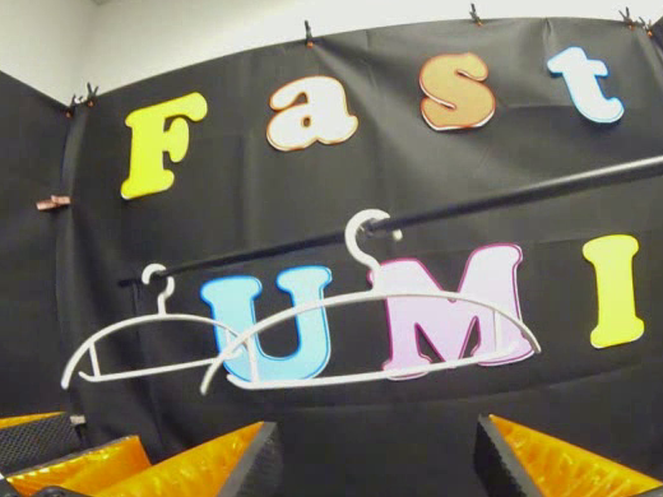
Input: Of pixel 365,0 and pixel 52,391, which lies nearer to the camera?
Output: pixel 52,391
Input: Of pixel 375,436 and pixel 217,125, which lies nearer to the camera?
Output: pixel 375,436
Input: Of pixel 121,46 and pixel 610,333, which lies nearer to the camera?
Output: pixel 610,333
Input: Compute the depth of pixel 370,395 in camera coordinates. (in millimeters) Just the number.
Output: 832
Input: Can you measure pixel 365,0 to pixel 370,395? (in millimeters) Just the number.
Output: 1812
